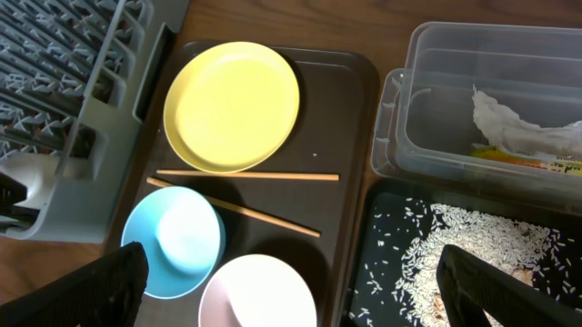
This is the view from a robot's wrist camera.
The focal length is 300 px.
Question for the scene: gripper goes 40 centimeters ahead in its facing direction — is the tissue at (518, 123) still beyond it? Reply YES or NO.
NO.
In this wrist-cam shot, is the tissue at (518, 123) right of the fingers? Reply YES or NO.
YES.
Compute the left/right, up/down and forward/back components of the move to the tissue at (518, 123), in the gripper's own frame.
Right by 24.6 centimeters, down by 2.1 centimeters, forward by 23.3 centimeters.
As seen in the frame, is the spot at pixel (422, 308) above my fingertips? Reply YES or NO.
NO.
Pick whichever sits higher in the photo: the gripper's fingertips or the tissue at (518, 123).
The tissue at (518, 123).
